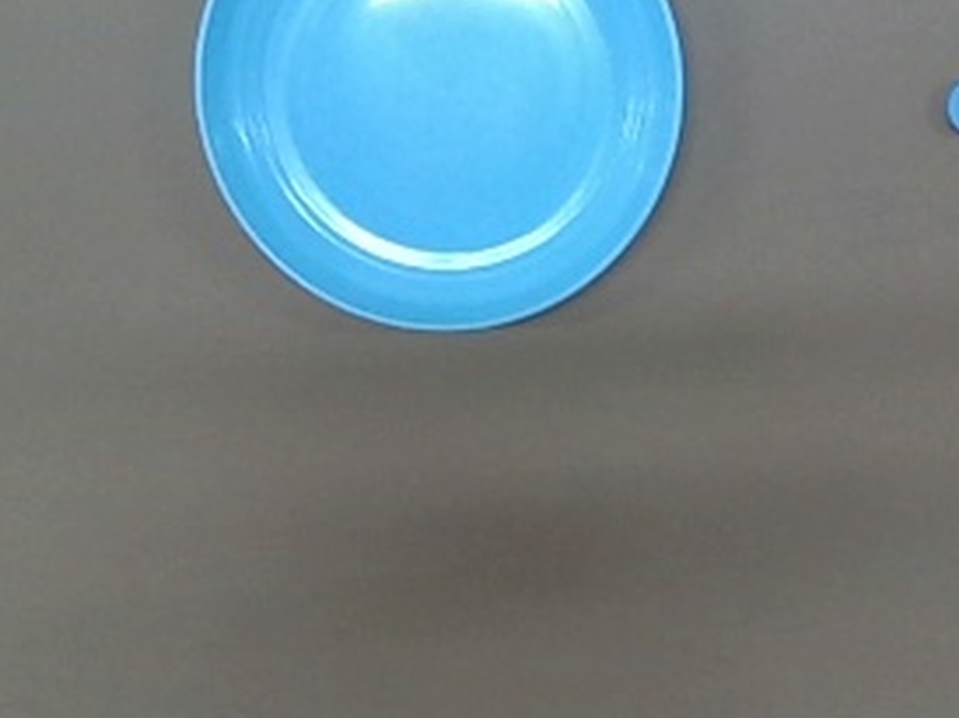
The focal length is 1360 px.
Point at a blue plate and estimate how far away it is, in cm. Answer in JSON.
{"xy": [435, 29], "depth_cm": 56.2}
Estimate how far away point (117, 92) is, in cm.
57.1
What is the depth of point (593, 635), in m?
0.614
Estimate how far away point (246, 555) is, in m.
0.607
